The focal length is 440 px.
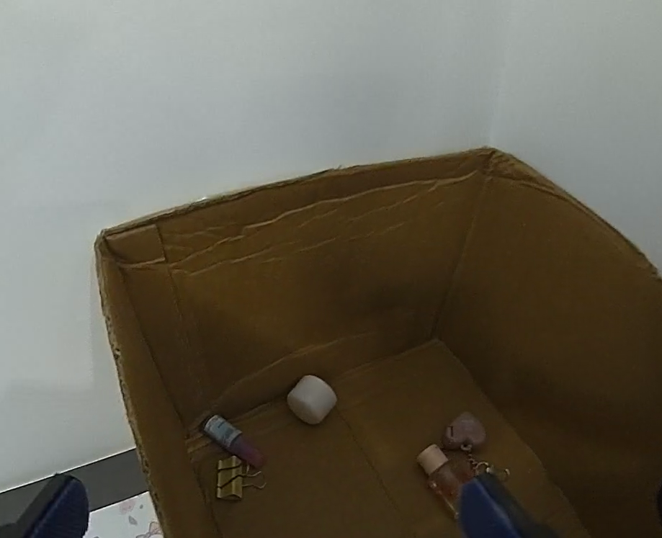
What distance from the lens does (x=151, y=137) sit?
0.618 ft

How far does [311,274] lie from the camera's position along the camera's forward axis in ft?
0.931

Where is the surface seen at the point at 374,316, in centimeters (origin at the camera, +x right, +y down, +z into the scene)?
(3.5, 3.7, 34.9)

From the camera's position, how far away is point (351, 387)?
372 millimetres

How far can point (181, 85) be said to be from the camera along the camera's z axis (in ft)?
0.590

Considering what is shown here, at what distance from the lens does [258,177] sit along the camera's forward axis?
0.232 metres

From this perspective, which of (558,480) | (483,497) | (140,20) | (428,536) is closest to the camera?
(483,497)

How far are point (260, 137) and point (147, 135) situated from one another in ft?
0.188

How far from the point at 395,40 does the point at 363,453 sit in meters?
0.292

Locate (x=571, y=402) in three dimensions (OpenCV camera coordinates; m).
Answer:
(0.187, 0.092, 0.291)

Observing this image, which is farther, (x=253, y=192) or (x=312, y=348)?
(x=312, y=348)

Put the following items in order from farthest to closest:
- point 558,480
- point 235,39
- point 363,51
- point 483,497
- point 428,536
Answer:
point 558,480 → point 428,536 → point 363,51 → point 235,39 → point 483,497

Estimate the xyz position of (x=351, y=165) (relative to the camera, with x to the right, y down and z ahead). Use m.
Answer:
(0.013, -0.062, 0.257)

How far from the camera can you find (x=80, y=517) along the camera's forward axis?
85 mm

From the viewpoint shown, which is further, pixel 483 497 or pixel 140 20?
pixel 140 20

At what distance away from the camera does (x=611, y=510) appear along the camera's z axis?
0.859ft

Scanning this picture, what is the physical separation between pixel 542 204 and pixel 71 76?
0.908ft

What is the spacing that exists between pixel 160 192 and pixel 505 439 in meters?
0.334

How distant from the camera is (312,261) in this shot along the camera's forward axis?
0.910 ft

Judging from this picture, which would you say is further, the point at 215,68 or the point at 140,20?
the point at 215,68

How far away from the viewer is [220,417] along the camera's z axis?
1.060 feet

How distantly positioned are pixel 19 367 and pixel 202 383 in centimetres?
13.0

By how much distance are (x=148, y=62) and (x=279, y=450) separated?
28.3 centimetres
